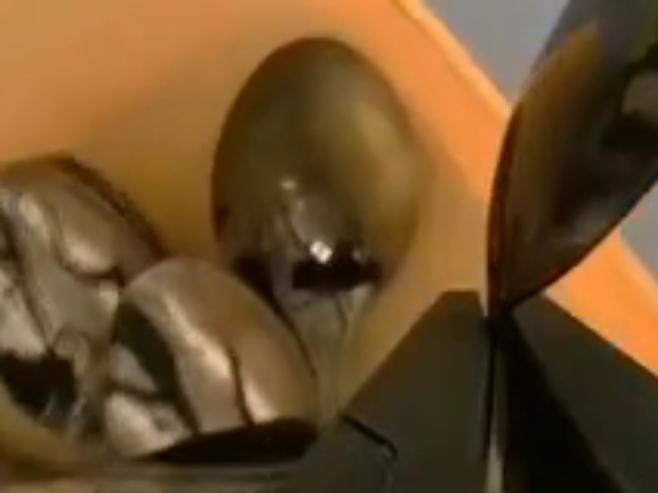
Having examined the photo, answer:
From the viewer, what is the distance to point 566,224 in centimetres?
8.8

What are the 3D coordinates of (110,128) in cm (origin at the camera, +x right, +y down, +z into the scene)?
(-3.9, -2.2, 18.7)

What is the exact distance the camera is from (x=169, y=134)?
18.9 cm

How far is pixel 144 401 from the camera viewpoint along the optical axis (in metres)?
0.160

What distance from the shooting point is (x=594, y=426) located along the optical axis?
7.5cm

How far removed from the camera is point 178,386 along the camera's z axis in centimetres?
15.7

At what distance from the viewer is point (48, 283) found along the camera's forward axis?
16.6 centimetres

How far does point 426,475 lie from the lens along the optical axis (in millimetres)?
68

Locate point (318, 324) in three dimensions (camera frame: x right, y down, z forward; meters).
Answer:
(-0.001, 0.012, 0.164)

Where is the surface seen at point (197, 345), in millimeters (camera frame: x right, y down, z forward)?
(-19, 15, 156)

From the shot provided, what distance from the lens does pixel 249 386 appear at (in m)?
0.154

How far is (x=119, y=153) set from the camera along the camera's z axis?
0.190 m

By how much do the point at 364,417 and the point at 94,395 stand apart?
96 millimetres

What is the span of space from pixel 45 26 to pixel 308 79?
0.042 metres

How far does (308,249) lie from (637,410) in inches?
3.46

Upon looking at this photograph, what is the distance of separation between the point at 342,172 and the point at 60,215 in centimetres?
4.7
